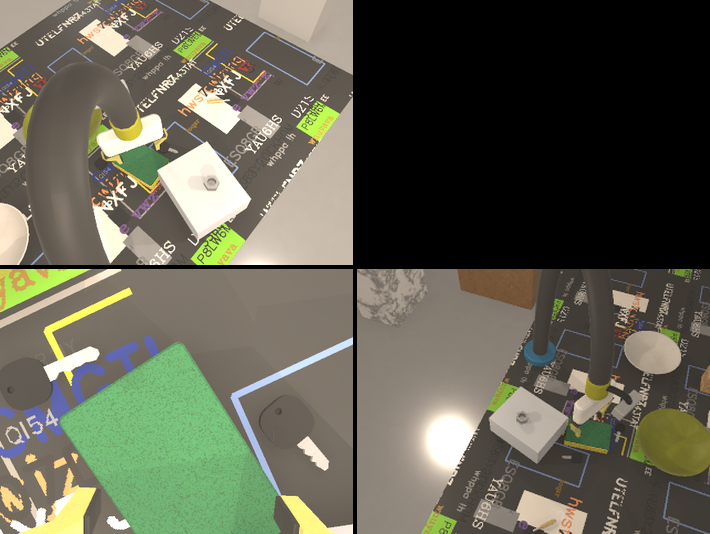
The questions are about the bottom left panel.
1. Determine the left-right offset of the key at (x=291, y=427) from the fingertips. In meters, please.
0.059 m right.
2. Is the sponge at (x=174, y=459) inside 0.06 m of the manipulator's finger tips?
yes
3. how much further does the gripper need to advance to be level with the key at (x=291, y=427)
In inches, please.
2.2 in along the approach axis.
